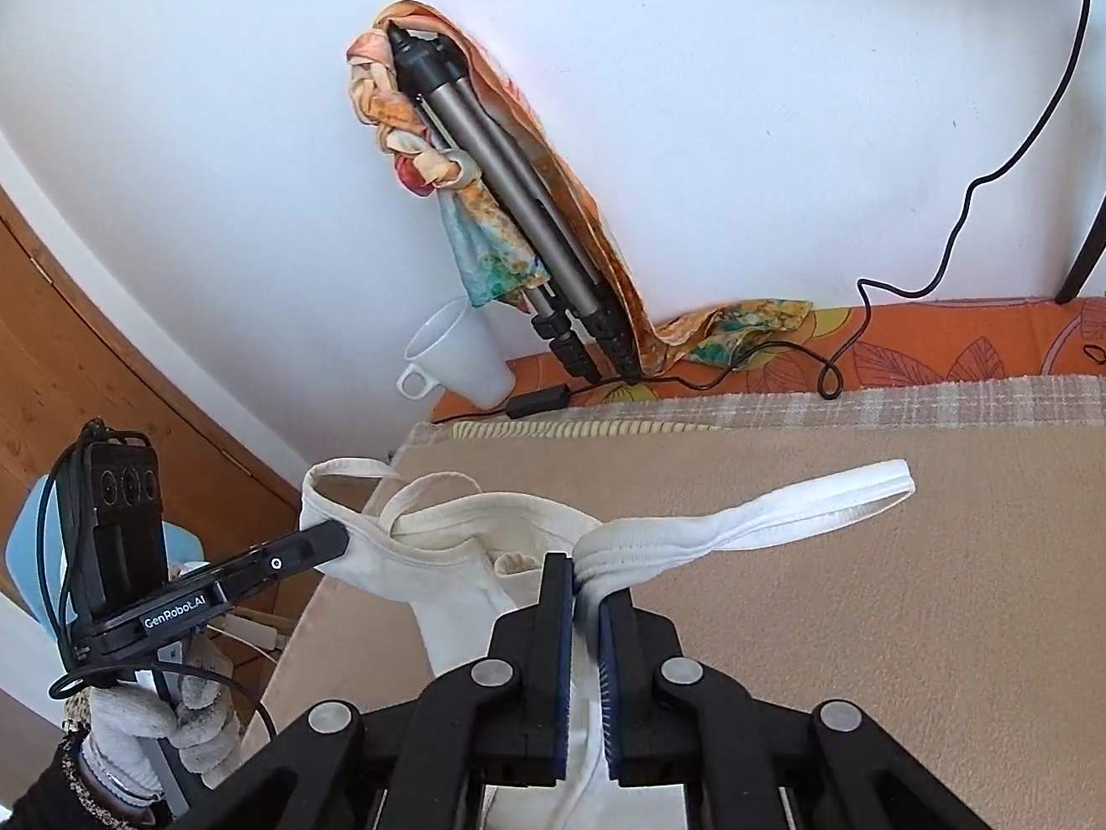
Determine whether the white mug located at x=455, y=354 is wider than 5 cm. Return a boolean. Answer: true
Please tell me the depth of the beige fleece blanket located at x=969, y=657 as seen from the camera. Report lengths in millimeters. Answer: about 154 mm
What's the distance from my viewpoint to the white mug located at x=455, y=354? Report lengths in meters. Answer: about 0.482 m
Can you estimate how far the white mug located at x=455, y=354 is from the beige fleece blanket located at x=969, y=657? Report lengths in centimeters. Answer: about 46.3 cm
